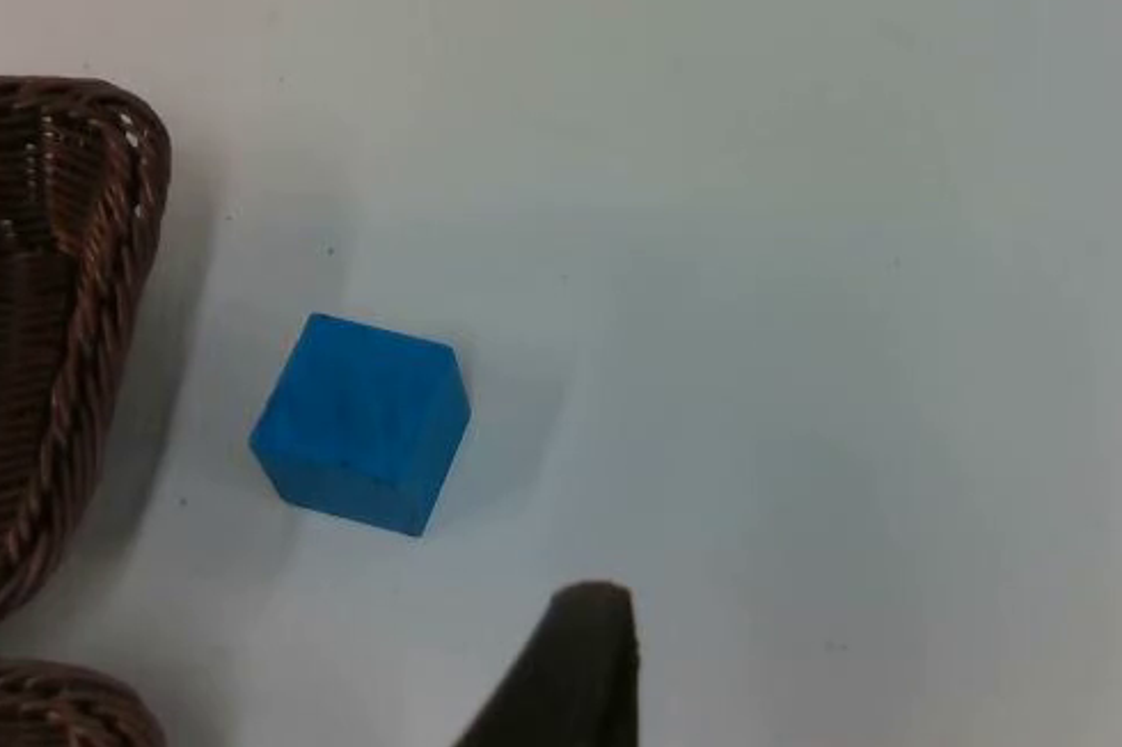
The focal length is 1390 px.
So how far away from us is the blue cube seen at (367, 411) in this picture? I'd estimate 43.5 centimeters.
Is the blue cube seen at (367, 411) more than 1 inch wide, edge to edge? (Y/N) Y.
